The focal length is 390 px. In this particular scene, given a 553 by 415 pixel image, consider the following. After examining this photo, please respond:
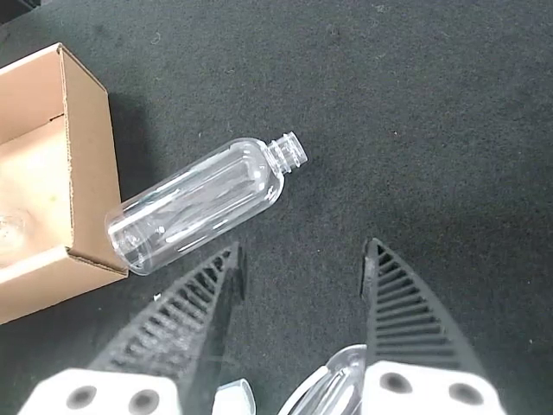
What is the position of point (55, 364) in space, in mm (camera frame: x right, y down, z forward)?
(-127, 95, 230)

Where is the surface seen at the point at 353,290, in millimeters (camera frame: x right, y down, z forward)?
(42, 46, 201)

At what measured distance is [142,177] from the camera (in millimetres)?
265

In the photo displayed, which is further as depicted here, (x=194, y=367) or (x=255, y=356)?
(x=255, y=356)

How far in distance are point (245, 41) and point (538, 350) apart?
25.6cm

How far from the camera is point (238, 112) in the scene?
0.264 metres

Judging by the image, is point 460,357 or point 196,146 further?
point 196,146

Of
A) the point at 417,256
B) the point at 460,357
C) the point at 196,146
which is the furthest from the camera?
the point at 196,146

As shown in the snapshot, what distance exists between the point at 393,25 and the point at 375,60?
29 mm

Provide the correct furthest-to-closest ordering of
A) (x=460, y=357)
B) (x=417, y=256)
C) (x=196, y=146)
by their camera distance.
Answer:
(x=196, y=146), (x=417, y=256), (x=460, y=357)

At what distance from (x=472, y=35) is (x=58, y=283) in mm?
280

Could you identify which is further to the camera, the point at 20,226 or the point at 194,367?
the point at 20,226

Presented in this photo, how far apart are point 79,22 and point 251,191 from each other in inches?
10.36

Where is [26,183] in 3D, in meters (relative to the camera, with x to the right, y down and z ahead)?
(-0.180, -0.013, 0.288)

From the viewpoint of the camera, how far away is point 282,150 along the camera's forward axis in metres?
0.208

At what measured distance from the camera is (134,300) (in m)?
0.232

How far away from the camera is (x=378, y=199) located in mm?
216

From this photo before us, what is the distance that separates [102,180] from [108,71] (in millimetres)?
120

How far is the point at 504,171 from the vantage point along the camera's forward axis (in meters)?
0.205

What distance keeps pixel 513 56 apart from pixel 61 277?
0.280 metres

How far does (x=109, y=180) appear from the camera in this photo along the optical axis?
249 millimetres

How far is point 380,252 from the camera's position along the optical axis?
0.121 m

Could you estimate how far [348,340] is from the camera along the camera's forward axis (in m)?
0.194
